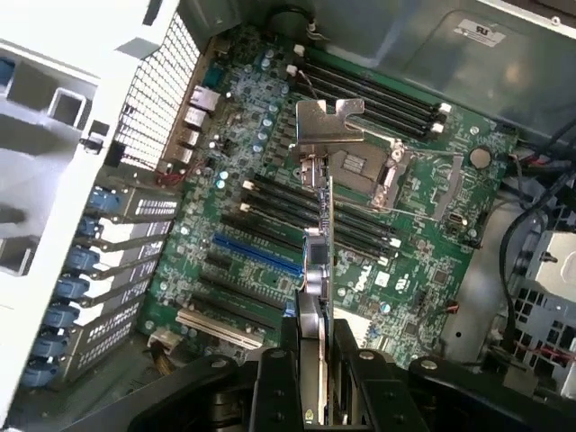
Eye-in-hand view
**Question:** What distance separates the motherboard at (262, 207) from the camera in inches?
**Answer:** Maybe 13 inches.

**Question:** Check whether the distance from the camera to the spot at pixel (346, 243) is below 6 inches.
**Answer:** nope

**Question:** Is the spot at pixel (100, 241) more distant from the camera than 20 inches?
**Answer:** nope

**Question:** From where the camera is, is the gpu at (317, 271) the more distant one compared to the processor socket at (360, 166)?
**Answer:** nope

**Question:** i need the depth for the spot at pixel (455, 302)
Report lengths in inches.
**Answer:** 13 inches.

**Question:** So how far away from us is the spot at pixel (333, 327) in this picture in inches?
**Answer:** I'd estimate 5 inches.

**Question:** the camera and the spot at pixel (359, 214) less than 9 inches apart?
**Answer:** nope

